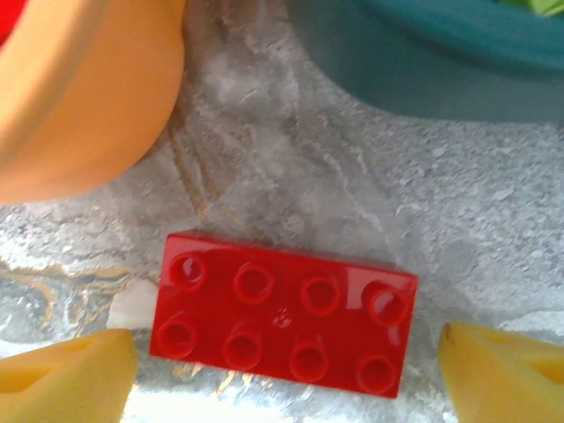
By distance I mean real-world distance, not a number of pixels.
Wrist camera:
The distance separating point (248, 370) and point (235, 242) is roughly 3 centimetres.
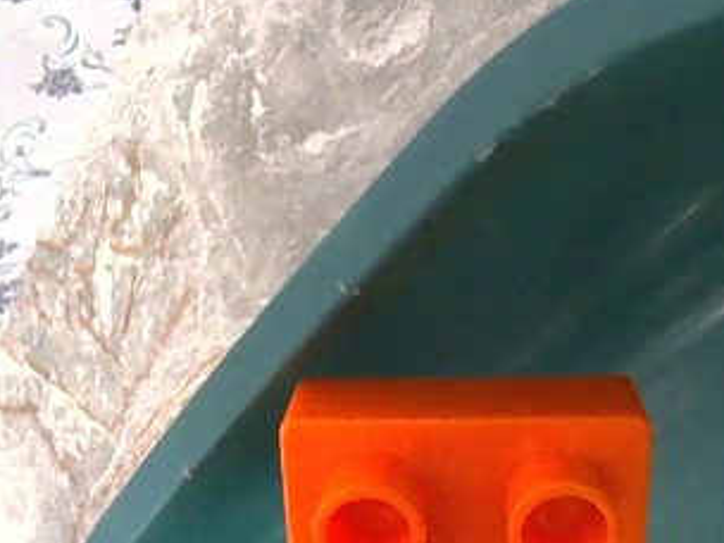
The distance separating point (208, 306) and point (513, 456) is roughly 13 centimetres.
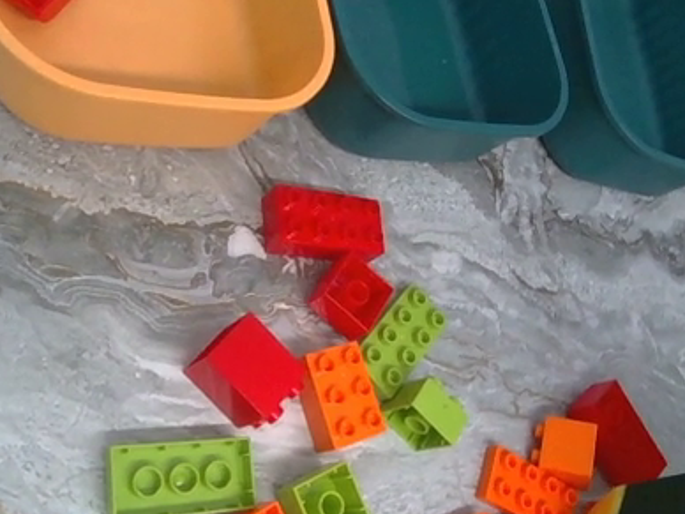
The distance separating point (306, 398) and point (193, 258) is roughly 9 centimetres.
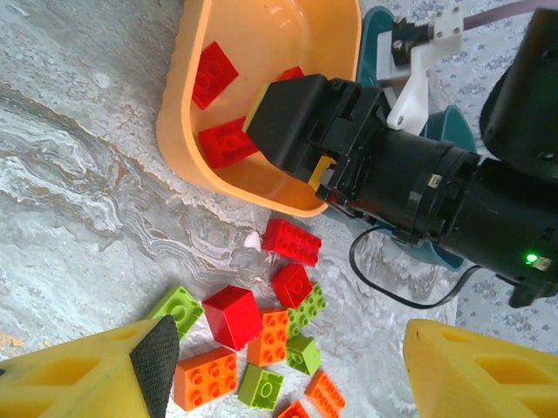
The distance separating point (39, 314) and point (158, 13) is roughly 23 centimetres.
